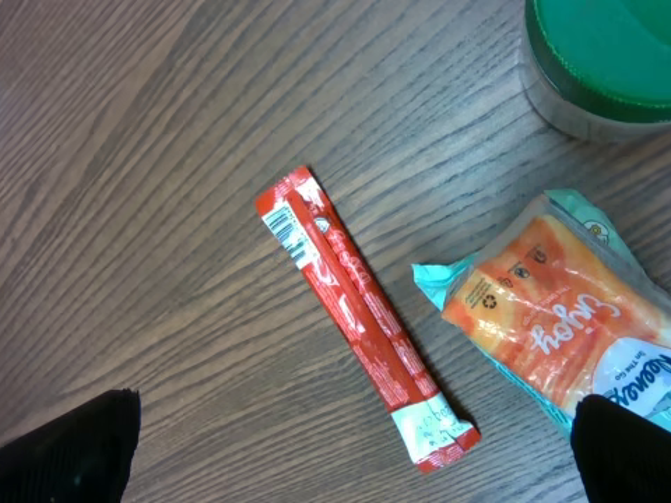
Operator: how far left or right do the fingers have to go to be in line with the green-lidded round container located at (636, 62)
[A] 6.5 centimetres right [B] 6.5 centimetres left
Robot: [A] 6.5 centimetres right
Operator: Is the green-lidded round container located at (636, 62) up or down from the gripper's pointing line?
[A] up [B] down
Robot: [A] up
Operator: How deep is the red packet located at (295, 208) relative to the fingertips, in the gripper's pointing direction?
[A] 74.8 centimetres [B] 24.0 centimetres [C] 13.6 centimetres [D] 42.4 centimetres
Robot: [C] 13.6 centimetres
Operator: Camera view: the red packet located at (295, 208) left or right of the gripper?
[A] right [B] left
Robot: [B] left
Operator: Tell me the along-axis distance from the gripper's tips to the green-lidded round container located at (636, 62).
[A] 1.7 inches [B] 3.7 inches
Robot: [A] 1.7 inches
